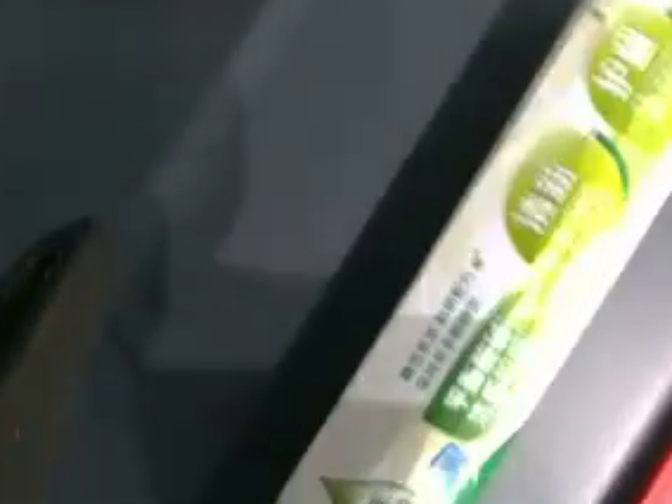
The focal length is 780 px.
As far as I can tell, the point at <3, 247> is 21 cm from the camera.
As far as I can tell, the point at <628, 472> is 20 cm from the camera.
As far as I can tell, the point at <502, 22> is 22 cm from the camera.
As far as I can tell, the point at <420, 460> is 14 cm from the camera.
As far as I can tell, the point at <500, 436> is 15 cm from the camera.
As far as I can tell, the point at <131, 69> is 22 cm from the camera.
